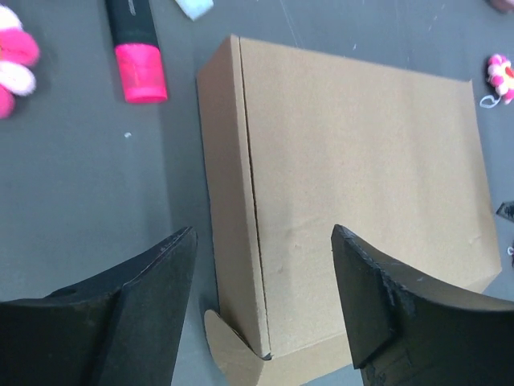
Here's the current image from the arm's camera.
Prompt: To push the flower toy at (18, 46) off the nearer of the photo's left and right edges, which side of it do I poke, left or right?
Response: Right.

Prompt: Would the flower toy be in the half of this photo touching the neighbouring image if the neighbour went on the left?
Response: Yes.

